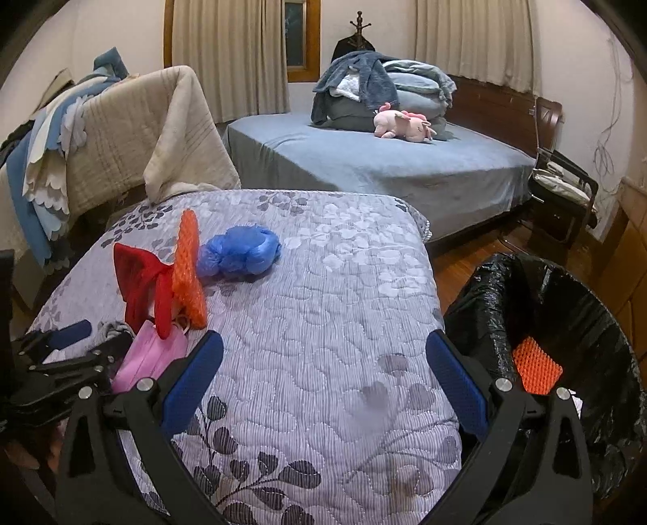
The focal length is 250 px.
which is nearer, the spot at 303,155 or the blue bag at 239,250
A: the blue bag at 239,250
B: the spot at 303,155
-> A
What's the depth to the black-lined bin at 538,291?
A: 50.4 cm
B: 24.0 cm
-> B
Which lies at a shorter distance from the camera: the spot at 250,74 or the spot at 344,345?
A: the spot at 250,74
B: the spot at 344,345
-> B
Which of these two is further from the camera: the spot at 204,419, the spot at 325,272?
A: the spot at 325,272
B: the spot at 204,419
-> A
When you look at this photo, can you tell me which of the two, the spot at 389,74 or the spot at 365,151, is positioned farther away from the camera that took it?
A: the spot at 389,74
B: the spot at 365,151
-> A
Estimate the real-world distance between the blue bag at 239,250 and the spot at 389,74.
A: 58.2 cm
B: 142.7 cm
C: 91.1 cm
-> B
I want to know how far the black-lined bin at 538,291 is from the spot at 303,155.
A: 427.0 cm
B: 242.9 cm
C: 78.6 cm
D: 138.1 cm
-> C
